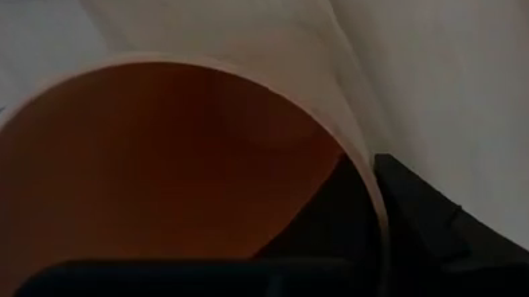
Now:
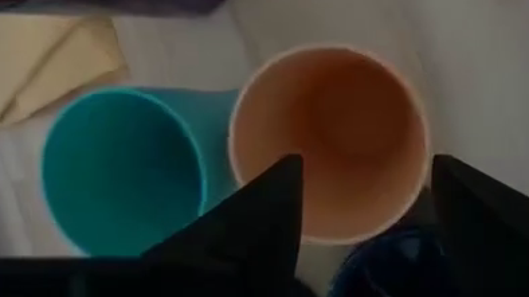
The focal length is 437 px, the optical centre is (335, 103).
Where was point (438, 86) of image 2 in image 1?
[369, 40]
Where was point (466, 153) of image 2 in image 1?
[414, 118]
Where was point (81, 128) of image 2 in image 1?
out of view
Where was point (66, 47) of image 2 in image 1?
out of view
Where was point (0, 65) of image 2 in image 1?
out of view
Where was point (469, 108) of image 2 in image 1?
[411, 62]
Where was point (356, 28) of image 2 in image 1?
out of view
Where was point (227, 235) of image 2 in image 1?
on the gripper
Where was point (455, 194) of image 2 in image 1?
on the gripper
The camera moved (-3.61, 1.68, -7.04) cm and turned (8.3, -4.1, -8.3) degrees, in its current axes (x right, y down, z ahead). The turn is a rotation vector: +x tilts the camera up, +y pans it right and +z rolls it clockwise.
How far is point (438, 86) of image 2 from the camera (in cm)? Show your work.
In image 1: (369, 40)
Lens distortion: small
With the camera's turn undone = (369, 40) rotated by (-8.3, 4.1, 8.3) degrees = (404, 111)
Shift in x = 404 − 438 = -34 px
Pixels from centre = 404 − 335 = 69 px
Depth = (focal length × move right − pixels from centre × move ahead) ÷ shift = (437 × (-3.61) − 69 × (-7.04)) ÷ (-34) = (-1577.57 − (-485.76)) ÷ (-34) = -1091.81 ÷ (-34) = 32.1 cm
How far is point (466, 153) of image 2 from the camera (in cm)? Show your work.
In image 1: (414, 118)
Lens distortion: small
With the camera's turn undone = (414, 118) rotated by (-8.3, 4.1, 8.3) degrees = (441, 197)
Shift in y = 197 − 153 = 44 px
Pixels from centre = 197 − 103 = 94 px
Depth = (focal length × move down − pixels from centre × move ahead) ÷ shift = (437 × 1.68 − 94 × (-7.04)) ÷ 44 = (734.16 − (-661.76)) ÷ 44 = 1395.92 ÷ 44 = 31.7 cm
